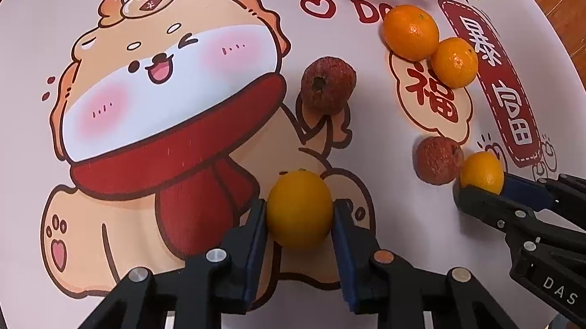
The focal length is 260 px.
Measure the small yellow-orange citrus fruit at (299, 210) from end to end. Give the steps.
Physical size ≈ 3.5 cm
Opposite edges: (299, 169), (299, 249)
Apparent size = 249 − 169 = 80 px
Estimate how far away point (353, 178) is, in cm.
14.3
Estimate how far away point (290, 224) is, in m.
0.10
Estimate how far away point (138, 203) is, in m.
0.12
